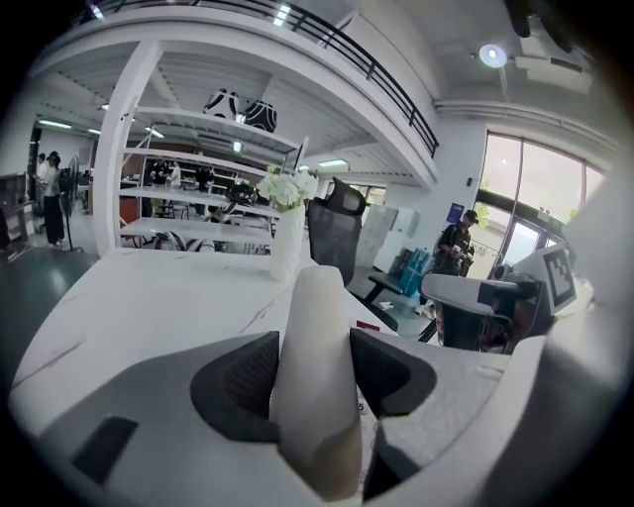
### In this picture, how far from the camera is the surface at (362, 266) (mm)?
3743 millimeters

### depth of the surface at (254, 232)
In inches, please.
79.3 inches

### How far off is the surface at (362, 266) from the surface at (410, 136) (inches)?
117.5 inches

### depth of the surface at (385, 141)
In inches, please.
71.6 inches

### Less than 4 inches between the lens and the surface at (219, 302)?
no

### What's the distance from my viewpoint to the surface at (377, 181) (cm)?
377.5 centimeters

